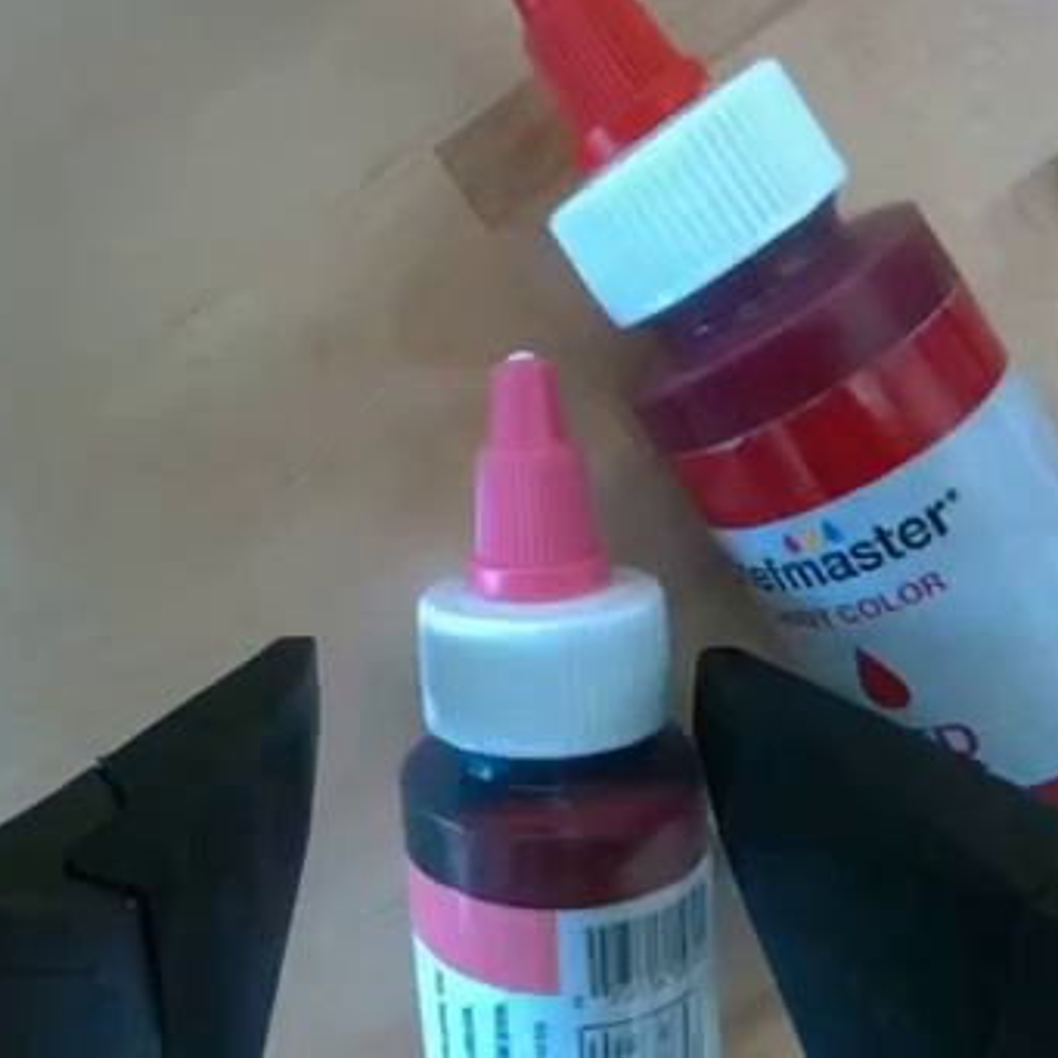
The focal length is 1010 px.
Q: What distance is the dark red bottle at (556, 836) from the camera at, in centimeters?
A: 9.7 cm
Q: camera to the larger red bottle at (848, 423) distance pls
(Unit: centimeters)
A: 9.3 cm
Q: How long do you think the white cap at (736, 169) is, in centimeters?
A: 2.6 cm
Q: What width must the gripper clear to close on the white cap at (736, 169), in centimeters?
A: 1.4 cm
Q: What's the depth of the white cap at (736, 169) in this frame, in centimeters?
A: 9.2 cm
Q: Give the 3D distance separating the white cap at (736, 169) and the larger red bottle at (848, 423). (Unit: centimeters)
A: 2.6 cm
